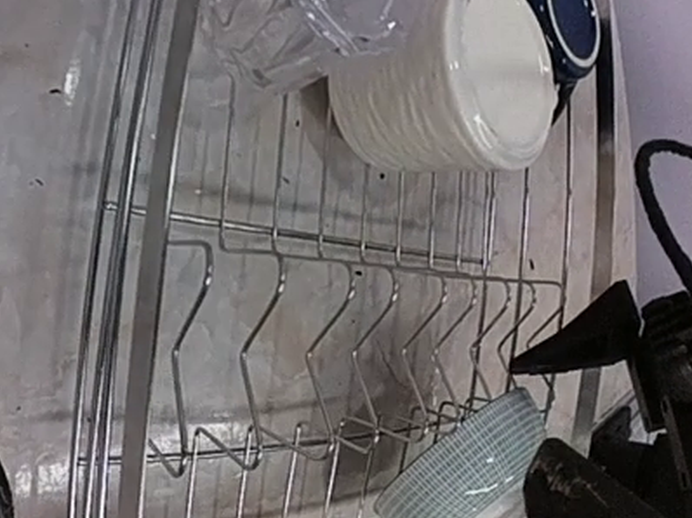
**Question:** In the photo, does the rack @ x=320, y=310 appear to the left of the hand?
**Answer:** No

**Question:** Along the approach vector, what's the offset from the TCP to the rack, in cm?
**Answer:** Something like 21.3 centimetres.

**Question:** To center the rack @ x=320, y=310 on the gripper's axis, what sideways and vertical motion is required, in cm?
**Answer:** Move the gripper 3.5 centimetres to the right and 12.9 centimetres down.

